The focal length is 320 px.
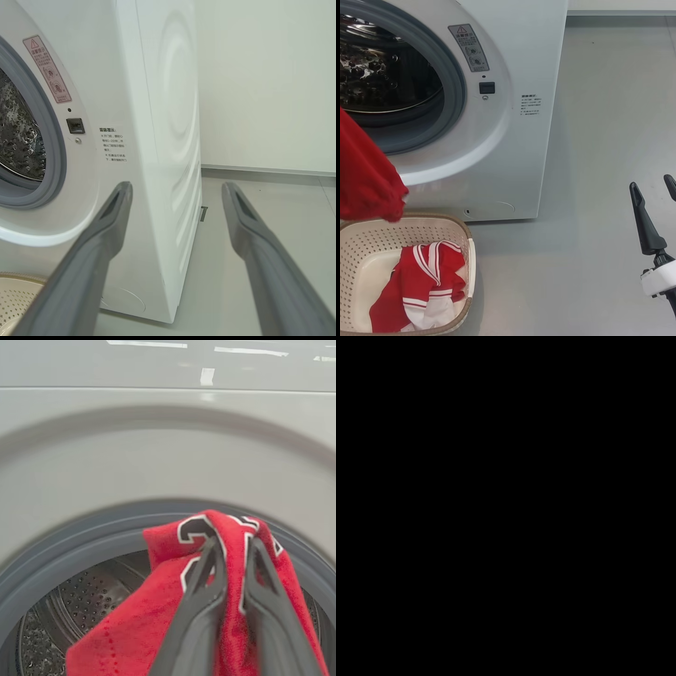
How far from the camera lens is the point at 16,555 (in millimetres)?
228

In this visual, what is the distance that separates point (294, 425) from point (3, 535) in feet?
0.650

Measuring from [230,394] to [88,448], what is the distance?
3.75 inches

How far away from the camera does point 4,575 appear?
9.16 inches

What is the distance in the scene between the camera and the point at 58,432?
0.214 metres

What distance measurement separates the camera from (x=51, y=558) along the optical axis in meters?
0.229

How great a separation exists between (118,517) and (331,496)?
0.145 metres

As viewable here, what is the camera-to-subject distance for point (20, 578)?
0.232m

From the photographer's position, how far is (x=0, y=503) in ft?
0.723

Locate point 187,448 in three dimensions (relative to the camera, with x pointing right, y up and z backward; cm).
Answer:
(1.3, 3.9, -21.2)

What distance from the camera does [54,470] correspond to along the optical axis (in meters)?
0.218

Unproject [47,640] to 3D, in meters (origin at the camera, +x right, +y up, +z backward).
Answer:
(-0.106, -0.119, -0.311)

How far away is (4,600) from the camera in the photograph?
0.771 ft

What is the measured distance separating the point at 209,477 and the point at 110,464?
6.3 centimetres

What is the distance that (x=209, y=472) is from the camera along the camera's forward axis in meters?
0.212

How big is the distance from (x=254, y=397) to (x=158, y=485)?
83 millimetres

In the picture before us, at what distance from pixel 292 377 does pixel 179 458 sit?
0.296ft

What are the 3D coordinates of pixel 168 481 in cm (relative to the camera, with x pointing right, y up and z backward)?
(0.1, 1.7, -21.5)
